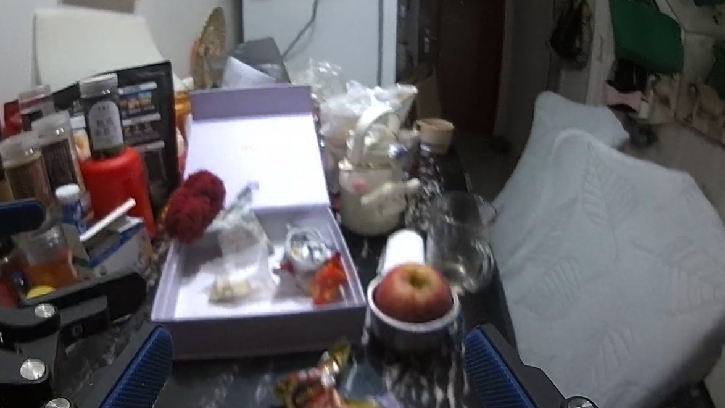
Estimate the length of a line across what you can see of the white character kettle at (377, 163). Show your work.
True size ≈ 19.5 cm
Edge pixels: (375, 105), (381, 234)
Apparent size = √((381 - 375)² + (234 - 105)²) = 129 px
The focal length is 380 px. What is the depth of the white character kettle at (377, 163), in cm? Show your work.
Distance from the camera = focal length · true size / apparent size = 380 · 19.5 / 129 = 57.4 cm
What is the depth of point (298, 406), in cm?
29.8
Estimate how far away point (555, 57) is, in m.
2.396
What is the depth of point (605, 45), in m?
1.361
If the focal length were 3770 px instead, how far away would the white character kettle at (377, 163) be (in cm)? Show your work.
Distance from the camera = focal length · true size / apparent size = 3770 · 19.5 / 129 = 569.9 cm
